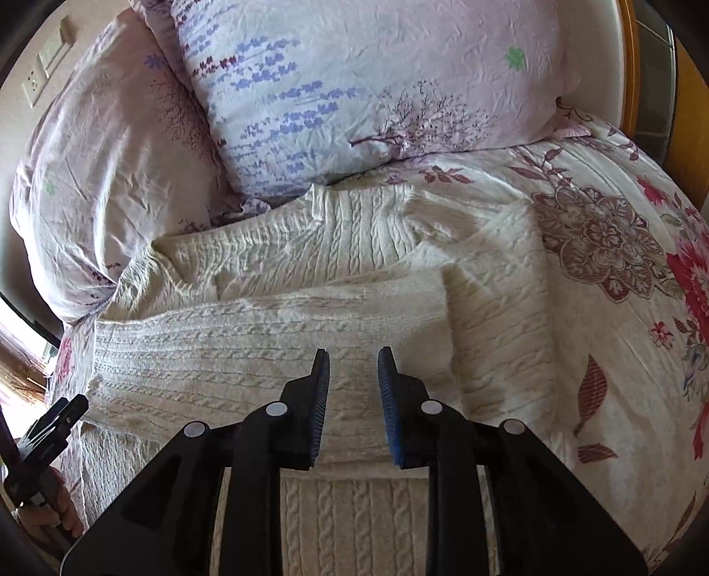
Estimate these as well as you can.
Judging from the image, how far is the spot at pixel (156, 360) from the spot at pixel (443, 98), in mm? From the spot at pixel (156, 360) to the spot at pixel (443, 98) it is 330 millimeters.
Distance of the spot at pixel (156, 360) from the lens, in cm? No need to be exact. From where the picture was taken, the spot at pixel (156, 360) is about 18 centimeters away.
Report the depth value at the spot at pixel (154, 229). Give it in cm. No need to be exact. From the lens, the spot at pixel (154, 229) is about 23 centimeters away.
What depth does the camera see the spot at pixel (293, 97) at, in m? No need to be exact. The spot at pixel (293, 97) has a depth from the camera of 0.18 meters.
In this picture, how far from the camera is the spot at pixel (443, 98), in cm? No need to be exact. In this image, the depth of the spot at pixel (443, 98) is roughly 18 centimeters.
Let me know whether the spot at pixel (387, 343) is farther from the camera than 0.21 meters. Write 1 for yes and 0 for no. 0
